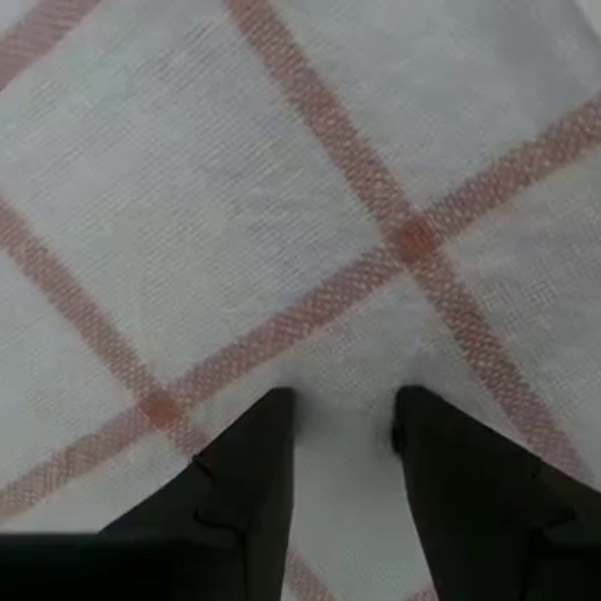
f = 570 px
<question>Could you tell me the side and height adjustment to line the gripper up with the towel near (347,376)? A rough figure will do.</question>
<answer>left: 0 cm, then up: 1 cm</answer>
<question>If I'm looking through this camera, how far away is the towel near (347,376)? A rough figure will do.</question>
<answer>10 cm</answer>
